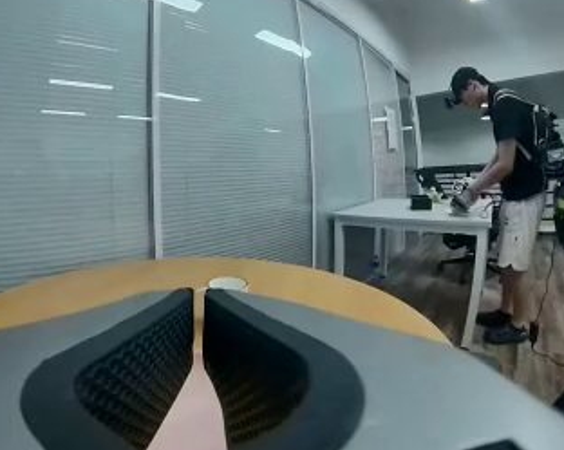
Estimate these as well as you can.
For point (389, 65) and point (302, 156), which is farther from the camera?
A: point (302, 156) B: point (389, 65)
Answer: B
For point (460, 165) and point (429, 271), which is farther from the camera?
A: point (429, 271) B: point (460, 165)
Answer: B
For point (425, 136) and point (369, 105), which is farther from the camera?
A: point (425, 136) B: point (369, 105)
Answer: A
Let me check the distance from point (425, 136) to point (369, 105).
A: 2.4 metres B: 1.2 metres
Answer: A
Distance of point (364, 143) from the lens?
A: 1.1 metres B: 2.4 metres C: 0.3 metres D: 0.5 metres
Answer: B
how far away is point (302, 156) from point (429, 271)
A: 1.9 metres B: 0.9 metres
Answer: A
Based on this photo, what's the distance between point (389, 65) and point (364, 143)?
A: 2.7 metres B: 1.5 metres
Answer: B
